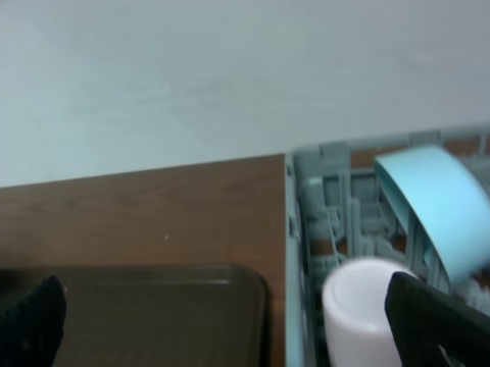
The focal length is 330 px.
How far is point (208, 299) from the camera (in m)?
0.35
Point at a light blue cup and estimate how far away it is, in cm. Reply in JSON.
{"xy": [432, 189], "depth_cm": 23.2}
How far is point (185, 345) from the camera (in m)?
0.31
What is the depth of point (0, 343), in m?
0.07
